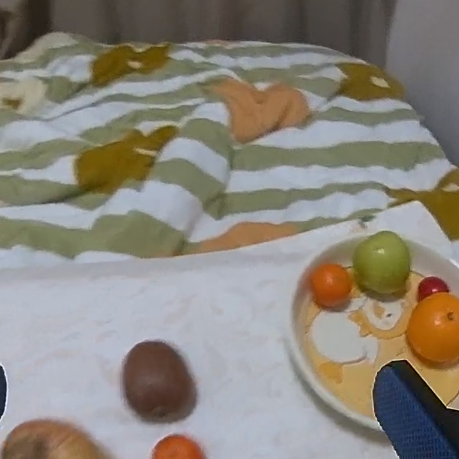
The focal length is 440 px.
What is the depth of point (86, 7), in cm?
124.2
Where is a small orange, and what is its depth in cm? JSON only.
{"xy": [177, 457], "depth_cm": 26.7}
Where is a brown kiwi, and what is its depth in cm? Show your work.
Position in the image: (157, 376)
Endpoints: (122, 380), (193, 380)
Size in the image = 193 - 122 = 71 px
Actual size ≈ 5.1 cm
Depth = focal length * actual size / size in the image = 440 * 5.1 / 71 = 31.6 cm
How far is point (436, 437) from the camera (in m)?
0.073
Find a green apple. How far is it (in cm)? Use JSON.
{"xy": [382, 260], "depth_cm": 35.7}
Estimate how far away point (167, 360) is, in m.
0.312
